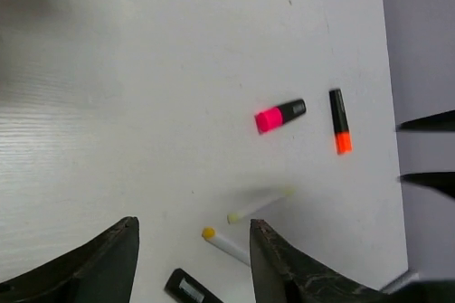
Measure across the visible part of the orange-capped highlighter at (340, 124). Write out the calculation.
True size ~ 10.4 cm
Edge pixels: (335, 90), (345, 153)
Size in pixels = sqrt((345 - 335)**2 + (153 - 90)**2) = 64 px
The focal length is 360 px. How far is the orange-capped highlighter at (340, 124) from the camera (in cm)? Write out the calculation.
Distance from the camera = focal length * true size / size in pixels = 360 * 10.4 / 64 = 58.5 cm
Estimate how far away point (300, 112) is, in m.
0.487
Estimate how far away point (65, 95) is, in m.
0.277
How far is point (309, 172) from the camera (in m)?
0.518
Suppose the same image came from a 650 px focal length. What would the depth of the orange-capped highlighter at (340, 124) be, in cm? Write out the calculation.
Distance from the camera = focal length * true size / size in pixels = 650 * 10.4 / 64 = 105.6 cm
